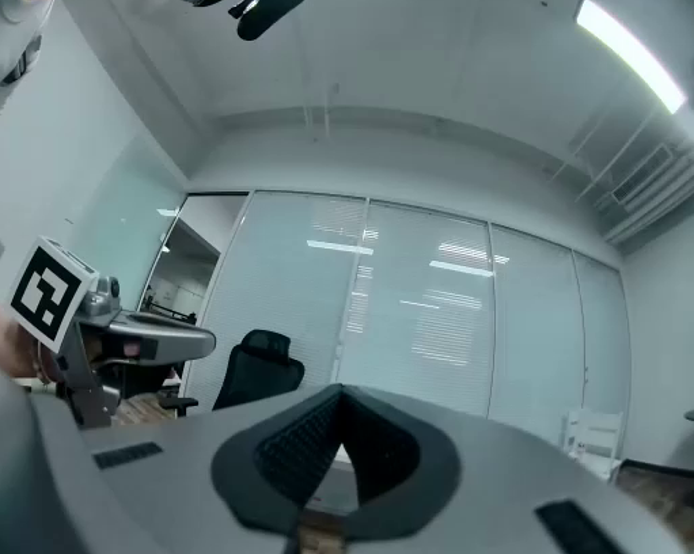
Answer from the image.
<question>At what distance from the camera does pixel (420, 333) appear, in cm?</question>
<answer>131.1 cm</answer>
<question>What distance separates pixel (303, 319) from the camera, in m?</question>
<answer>1.378 m</answer>
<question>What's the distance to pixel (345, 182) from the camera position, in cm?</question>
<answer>182.4 cm</answer>
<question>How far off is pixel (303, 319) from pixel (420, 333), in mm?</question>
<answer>805 mm</answer>
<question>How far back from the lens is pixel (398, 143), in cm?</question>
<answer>204.8 cm</answer>
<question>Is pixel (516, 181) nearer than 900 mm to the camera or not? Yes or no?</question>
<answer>no</answer>
